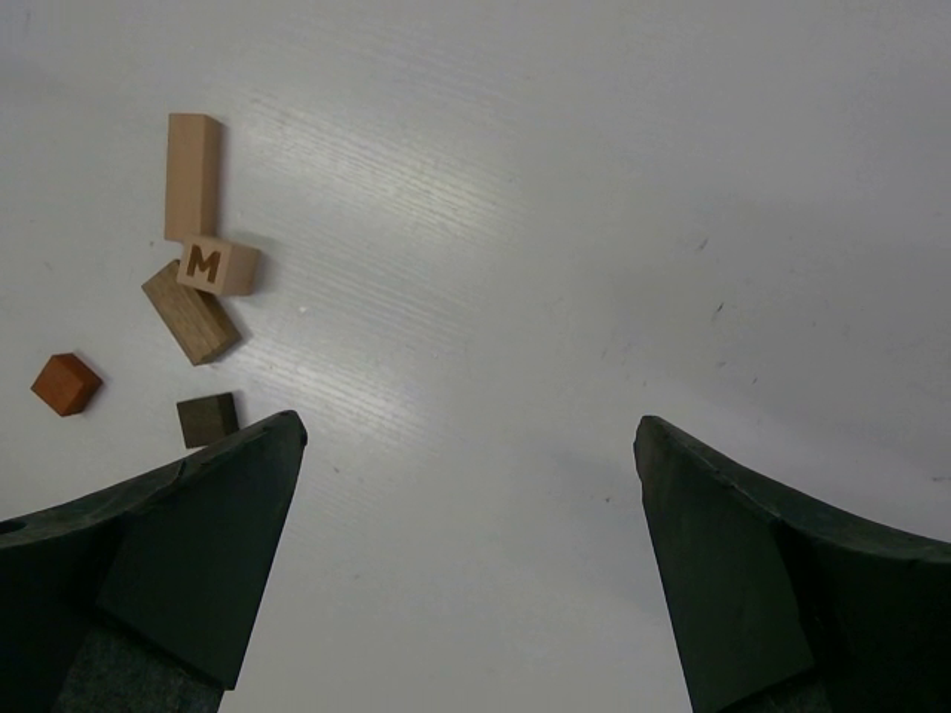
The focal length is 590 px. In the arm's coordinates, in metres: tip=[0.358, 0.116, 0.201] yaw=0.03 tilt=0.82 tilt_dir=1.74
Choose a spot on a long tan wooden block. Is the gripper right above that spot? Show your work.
Long tan wooden block: pixel (193, 315)
Where the gripper would land: (534, 364)
Offset right in the picture ~ -0.203 m
Offset up in the picture ~ 0.030 m
Picture right, in the arm's axes = (cos(yaw), sin(yaw)) = (cos(0.03), sin(0.03)) = (1.000, 0.030)
Picture up, in the arm's axes = (-sin(yaw), cos(yaw)) = (-0.030, 1.000)
Move = offset right * picture right + offset up * picture up = -0.203 * (1.000, 0.030) + 0.030 * (-0.030, 1.000) = (-0.204, 0.024) m
Target = tip + move = (0.358, 0.116) + (-0.204, 0.024) = (0.154, 0.140) m
Length of the move = sqrt((-0.204)**2 + 0.024**2) = 0.205 m
Lined up (within 0.02 m)? 0.205 >= 0.02, so no
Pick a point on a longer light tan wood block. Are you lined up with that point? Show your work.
Longer light tan wood block: pixel (193, 167)
Where the gripper would land: (534, 364)
Offset right in the picture ~ -0.198 m
Offset up in the picture ~ 0.117 m
Picture right, in the arm's axes = (cos(yaw), sin(yaw)) = (cos(0.03), sin(0.03)) = (1.000, 0.030)
Picture up, in the arm's axes = (-sin(yaw), cos(yaw)) = (-0.030, 1.000)
Move = offset right * picture right + offset up * picture up = -0.198 * (1.000, 0.030) + 0.117 * (-0.030, 1.000) = (-0.202, 0.111) m
Target = tip + move = (0.358, 0.116) + (-0.202, 0.111) = (0.156, 0.227) m
Length of the move = sqrt((-0.202)**2 + 0.111**2) = 0.230 m
Lined up (within 0.02 m)? 0.230 >= 0.02, so no
